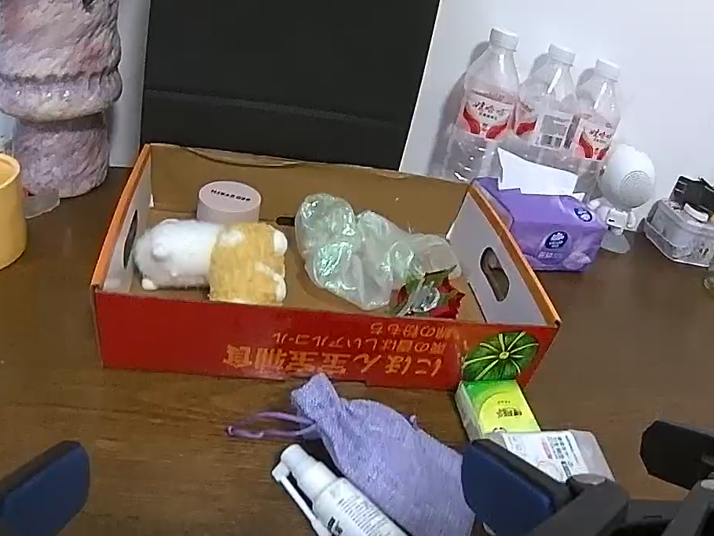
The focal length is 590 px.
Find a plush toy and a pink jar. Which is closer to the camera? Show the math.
Plush toy: pixel (214, 254), depth ~ 43.8 cm
Pink jar: pixel (228, 200), depth ~ 49.9 cm
Depths: 43.8 < 49.9
Closer to the camera: plush toy
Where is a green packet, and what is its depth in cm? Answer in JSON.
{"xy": [494, 405], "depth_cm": 39.0}
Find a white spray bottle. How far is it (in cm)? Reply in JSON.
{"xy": [349, 516], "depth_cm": 29.9}
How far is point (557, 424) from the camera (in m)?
0.41
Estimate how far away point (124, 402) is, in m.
0.37
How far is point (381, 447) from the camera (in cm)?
32.3
